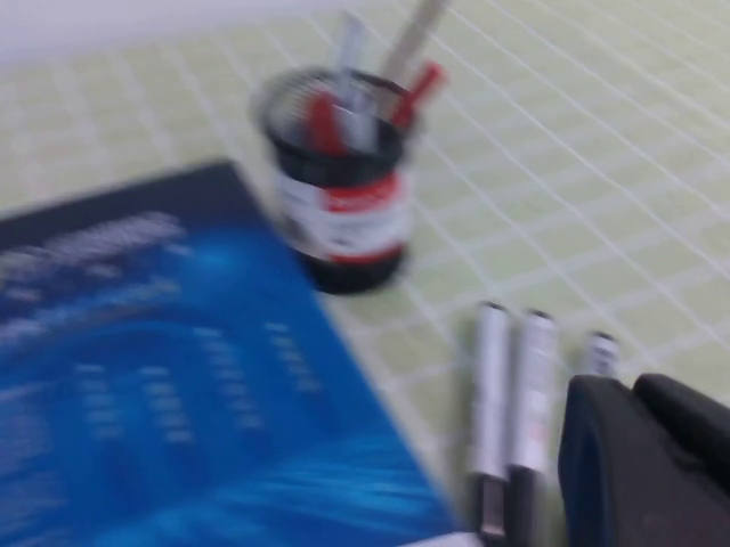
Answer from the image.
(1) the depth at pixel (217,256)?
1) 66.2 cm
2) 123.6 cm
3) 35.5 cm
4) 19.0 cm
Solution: 3)
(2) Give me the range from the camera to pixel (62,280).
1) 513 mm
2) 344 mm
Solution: 2)
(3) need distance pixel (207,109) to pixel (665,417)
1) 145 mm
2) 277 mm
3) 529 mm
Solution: 3)
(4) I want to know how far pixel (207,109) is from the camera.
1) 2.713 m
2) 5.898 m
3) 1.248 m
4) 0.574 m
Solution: 4)
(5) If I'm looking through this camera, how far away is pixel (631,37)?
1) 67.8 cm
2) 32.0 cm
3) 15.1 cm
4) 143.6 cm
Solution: 1)
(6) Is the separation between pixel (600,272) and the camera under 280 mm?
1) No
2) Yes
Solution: 1)
